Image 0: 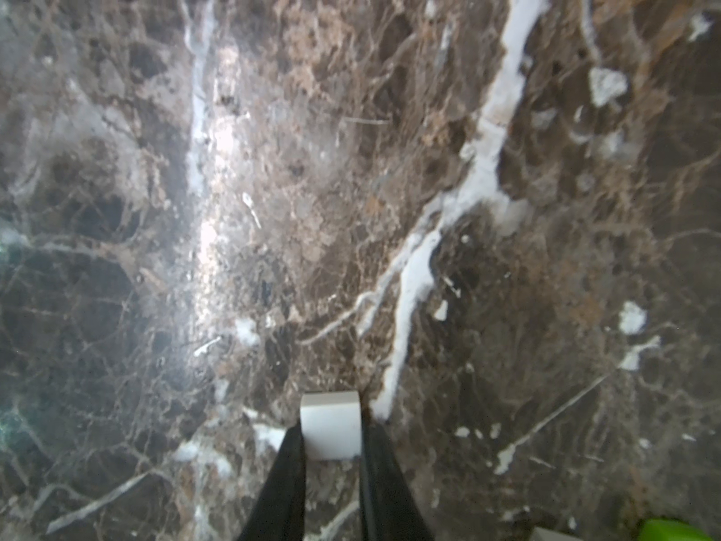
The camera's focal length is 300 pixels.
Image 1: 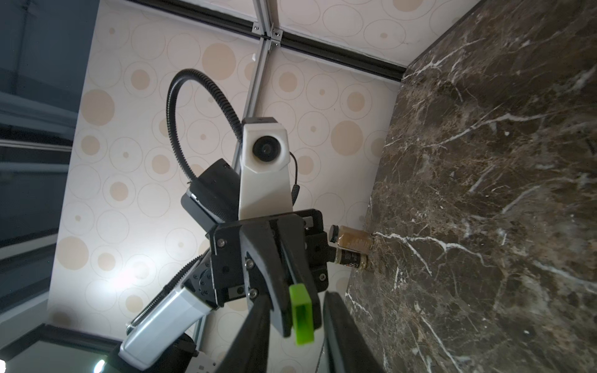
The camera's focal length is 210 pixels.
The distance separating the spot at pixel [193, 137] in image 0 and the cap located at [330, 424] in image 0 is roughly 8.7 centimeters.
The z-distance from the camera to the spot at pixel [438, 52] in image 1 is 43.7 centimeters.
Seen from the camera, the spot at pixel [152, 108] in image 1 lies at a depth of 64.7 centimeters.
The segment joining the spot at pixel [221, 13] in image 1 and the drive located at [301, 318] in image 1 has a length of 76.8 centimeters.
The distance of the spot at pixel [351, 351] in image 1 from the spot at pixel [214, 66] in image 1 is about 74.6 centimeters.
